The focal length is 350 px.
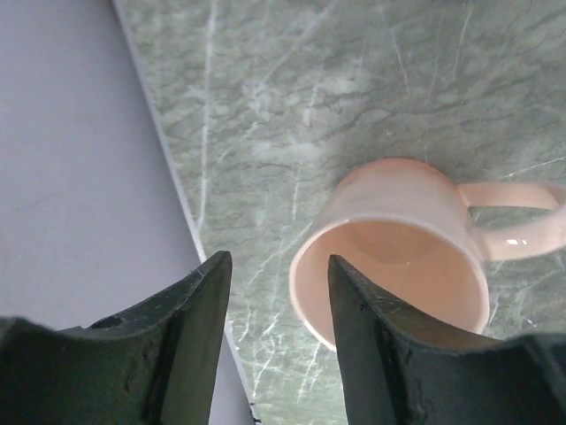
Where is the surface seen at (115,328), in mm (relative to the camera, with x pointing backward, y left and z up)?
(-69, 33, -23)

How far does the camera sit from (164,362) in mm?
74

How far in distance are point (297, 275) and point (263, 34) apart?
14.5 cm

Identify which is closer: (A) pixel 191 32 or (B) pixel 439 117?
(B) pixel 439 117

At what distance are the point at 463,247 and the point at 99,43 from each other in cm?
27.9

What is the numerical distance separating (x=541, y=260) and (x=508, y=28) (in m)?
0.136

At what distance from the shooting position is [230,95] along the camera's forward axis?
233 millimetres

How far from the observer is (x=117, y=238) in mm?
272

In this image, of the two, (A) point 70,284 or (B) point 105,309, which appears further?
(B) point 105,309

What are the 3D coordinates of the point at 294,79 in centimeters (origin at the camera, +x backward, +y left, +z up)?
(-21.3, -0.8, 8.4)

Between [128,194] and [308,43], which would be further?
[128,194]

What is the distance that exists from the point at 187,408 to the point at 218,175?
19.5 cm

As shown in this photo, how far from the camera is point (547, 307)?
0.728 feet

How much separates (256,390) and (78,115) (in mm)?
318

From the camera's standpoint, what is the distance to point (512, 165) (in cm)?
19.2

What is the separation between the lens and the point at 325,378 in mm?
330

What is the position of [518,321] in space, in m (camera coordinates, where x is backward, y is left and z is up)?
(-0.233, -0.161, -0.073)

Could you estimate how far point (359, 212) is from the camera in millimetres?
144

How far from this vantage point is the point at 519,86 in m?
0.175

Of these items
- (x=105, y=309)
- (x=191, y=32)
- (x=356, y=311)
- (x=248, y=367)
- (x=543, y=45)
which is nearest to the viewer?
(x=356, y=311)

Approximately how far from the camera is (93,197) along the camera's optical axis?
25.3 cm

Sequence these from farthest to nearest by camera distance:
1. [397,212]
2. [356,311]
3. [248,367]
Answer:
[248,367] → [397,212] → [356,311]

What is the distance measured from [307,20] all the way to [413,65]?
65mm
